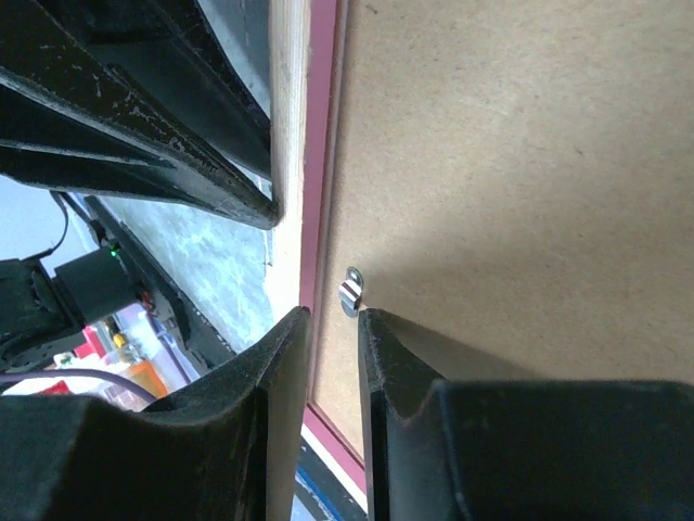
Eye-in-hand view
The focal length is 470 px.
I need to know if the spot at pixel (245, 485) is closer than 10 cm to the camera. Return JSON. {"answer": true}
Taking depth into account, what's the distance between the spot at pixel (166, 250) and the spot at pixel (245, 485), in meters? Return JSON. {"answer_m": 0.335}
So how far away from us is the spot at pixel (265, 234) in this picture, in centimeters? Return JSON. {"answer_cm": 21.5}
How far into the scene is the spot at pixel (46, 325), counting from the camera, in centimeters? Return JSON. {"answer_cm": 39.3}
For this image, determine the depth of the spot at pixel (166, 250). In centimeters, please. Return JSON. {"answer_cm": 37.2}
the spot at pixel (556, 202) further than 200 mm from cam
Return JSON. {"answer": false}
